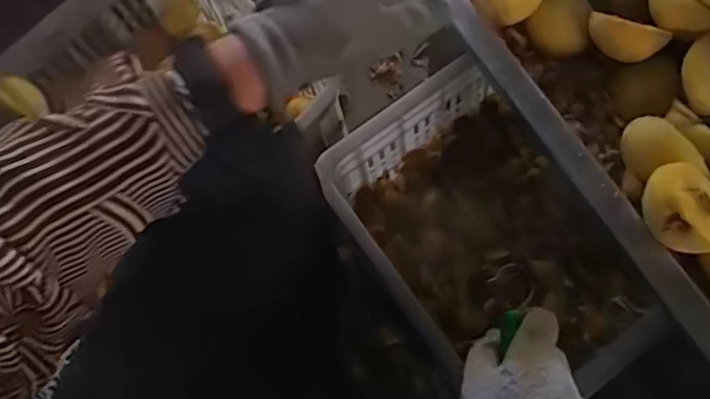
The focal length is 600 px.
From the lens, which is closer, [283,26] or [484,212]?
[283,26]

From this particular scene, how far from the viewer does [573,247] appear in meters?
0.68

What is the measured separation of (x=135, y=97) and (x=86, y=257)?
0.319 ft

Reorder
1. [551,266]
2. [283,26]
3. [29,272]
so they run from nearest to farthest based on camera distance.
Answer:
[29,272] → [283,26] → [551,266]

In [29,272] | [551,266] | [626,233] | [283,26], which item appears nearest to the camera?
[29,272]

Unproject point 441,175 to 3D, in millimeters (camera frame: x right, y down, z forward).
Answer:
(112, -31, 760)

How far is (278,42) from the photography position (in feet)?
1.22

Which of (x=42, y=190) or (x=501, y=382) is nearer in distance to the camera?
(x=42, y=190)

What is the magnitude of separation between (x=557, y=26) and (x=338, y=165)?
0.899 feet

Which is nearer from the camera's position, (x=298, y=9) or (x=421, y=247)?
(x=298, y=9)

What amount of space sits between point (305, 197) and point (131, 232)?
0.42m

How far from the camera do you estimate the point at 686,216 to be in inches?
15.13

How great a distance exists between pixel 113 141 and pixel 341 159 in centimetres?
33.7

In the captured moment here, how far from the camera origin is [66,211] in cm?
34.0

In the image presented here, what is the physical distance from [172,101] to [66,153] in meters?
0.06

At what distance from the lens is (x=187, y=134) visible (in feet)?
1.19

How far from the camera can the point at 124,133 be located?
1.146 ft

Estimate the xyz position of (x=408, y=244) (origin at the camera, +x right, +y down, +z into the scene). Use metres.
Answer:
(0.067, 0.055, 0.738)

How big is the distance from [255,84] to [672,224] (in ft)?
0.95

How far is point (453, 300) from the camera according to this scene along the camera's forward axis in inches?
26.52

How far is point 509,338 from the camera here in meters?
0.42

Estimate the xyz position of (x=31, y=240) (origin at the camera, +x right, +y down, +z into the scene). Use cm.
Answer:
(-17.0, 2.1, 33.1)

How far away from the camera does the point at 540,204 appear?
0.72m
